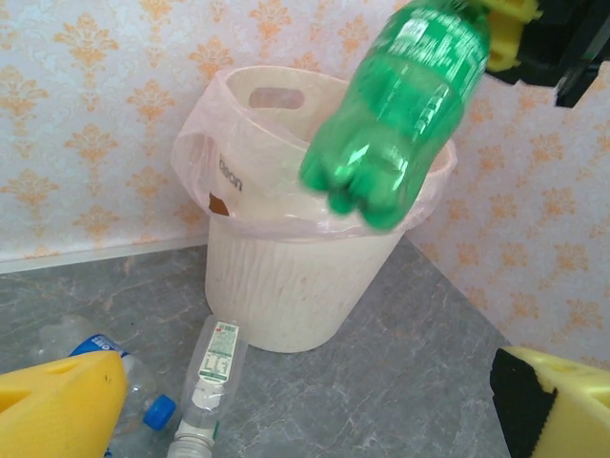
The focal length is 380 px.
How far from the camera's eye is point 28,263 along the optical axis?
509 millimetres

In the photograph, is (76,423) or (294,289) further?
(294,289)

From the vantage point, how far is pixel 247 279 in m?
0.429

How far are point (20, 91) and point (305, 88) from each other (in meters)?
0.334

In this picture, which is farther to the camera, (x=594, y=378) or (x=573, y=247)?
(x=573, y=247)

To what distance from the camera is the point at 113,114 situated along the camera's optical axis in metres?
0.467

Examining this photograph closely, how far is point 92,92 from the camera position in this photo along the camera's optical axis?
43.9 cm

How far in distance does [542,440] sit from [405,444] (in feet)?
1.462

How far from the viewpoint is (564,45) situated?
0.202m

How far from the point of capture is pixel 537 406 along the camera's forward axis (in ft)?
0.250

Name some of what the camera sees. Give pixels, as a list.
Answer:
- clear bottle (212, 378)

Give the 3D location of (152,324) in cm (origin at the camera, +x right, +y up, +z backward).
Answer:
(-19.1, -12.3, -48.4)

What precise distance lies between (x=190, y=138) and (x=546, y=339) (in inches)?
27.10

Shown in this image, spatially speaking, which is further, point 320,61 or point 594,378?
point 320,61

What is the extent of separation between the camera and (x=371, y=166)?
0.561 feet

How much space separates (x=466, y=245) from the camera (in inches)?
30.53

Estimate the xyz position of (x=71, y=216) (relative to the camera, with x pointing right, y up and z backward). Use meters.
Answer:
(-0.321, 0.019, -0.523)

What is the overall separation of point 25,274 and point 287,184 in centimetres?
40.4
